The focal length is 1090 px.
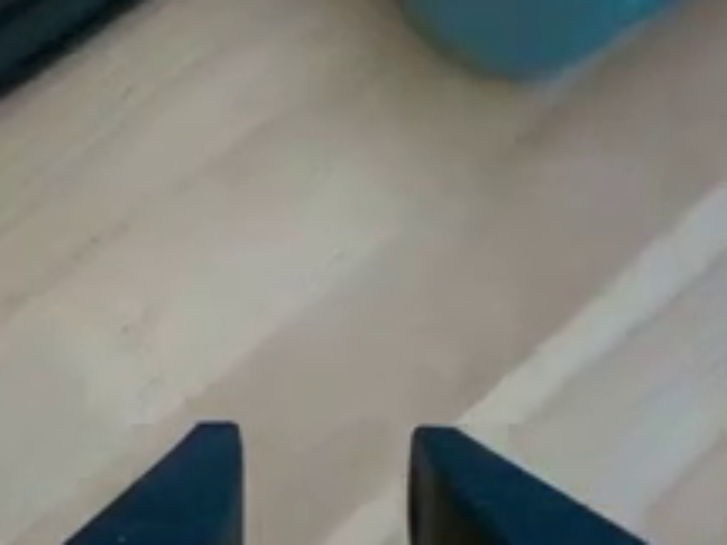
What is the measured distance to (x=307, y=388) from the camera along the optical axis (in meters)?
0.274

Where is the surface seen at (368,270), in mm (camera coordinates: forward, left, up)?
(288, 0, 0)

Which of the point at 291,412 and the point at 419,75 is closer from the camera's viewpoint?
the point at 291,412

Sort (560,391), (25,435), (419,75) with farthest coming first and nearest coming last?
(419,75)
(560,391)
(25,435)

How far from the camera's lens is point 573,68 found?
32.0 centimetres

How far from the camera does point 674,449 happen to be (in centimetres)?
28.2

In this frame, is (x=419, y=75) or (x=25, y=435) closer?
(x=25, y=435)

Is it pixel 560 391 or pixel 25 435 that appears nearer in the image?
pixel 25 435

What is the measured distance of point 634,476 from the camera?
10.94 inches

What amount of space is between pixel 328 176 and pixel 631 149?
0.275ft

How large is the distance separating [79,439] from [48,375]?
1.8cm

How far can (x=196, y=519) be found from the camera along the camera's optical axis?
3.20 inches

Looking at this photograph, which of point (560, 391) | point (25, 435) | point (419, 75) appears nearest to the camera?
point (25, 435)

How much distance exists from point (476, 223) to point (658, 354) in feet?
0.185

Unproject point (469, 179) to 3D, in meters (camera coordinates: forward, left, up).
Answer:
(0.302, -0.027, 0.025)

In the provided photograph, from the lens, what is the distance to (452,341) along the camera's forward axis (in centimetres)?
28.4

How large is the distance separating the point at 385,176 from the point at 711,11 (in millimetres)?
112

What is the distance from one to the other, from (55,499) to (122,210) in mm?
78

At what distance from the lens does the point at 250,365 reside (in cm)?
27.4

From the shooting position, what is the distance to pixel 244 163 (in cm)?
29.4

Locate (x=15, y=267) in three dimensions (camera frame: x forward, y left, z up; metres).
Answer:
(0.274, 0.091, 0.001)

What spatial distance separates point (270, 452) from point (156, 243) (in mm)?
62

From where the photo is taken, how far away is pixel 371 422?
27.3 centimetres
